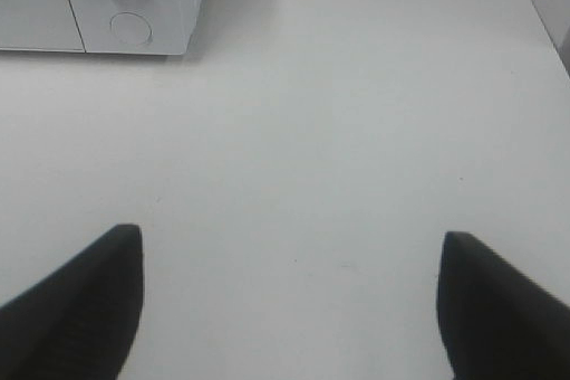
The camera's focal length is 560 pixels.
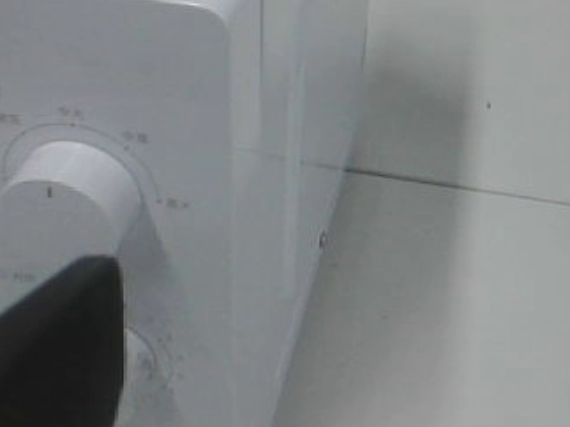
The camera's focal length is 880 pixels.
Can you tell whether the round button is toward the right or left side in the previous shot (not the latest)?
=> Left.
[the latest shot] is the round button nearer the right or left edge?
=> Left.
